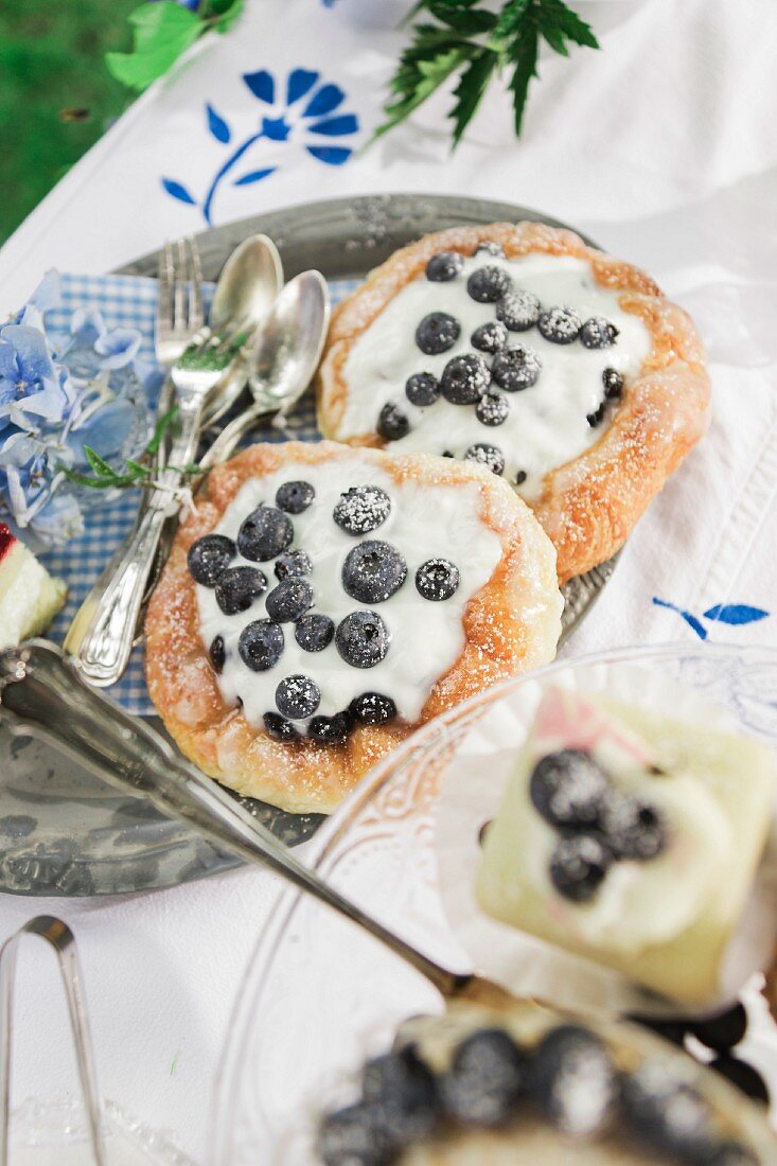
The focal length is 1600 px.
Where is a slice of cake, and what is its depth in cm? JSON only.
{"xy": [631, 841], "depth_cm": 32.7}
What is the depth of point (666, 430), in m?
0.455
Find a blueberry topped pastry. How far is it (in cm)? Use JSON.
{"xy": [342, 608], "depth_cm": 43.9}
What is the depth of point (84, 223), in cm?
55.8
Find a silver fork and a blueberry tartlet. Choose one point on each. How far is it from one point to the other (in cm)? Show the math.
Silver fork: at (139, 551), depth ~ 48.1 cm
Blueberry tartlet: at (536, 1099), depth ~ 31.4 cm
Difference across the image ~ 15.2 cm
Depth difference = 48.1 - 31.4 = 16.7 cm
Distance = sqrt(difference across the image**2 + depth difference**2) = sqrt(15.2**2 + 16.7**2) = 22.6 cm
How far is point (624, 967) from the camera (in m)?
0.337
